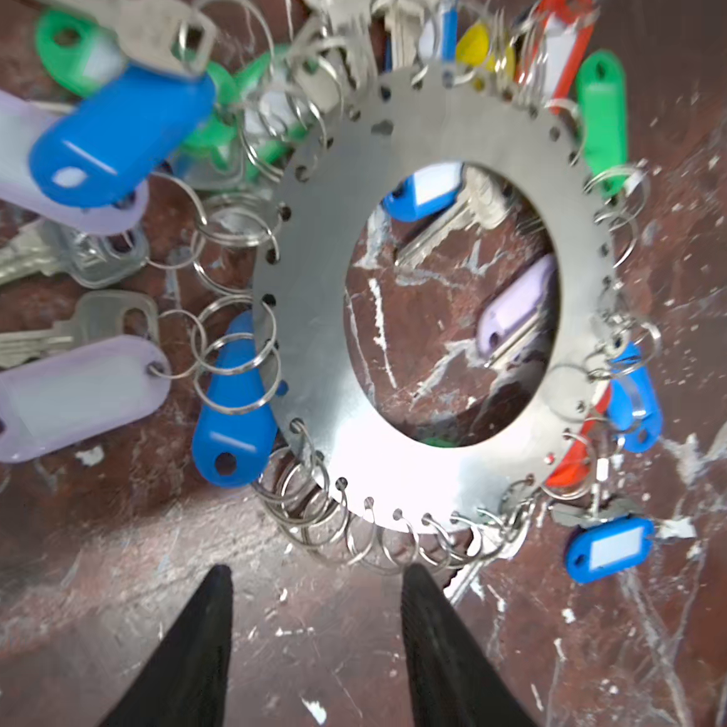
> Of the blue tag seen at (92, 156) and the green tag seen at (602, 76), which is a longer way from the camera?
the green tag
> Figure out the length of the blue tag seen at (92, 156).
1.6in
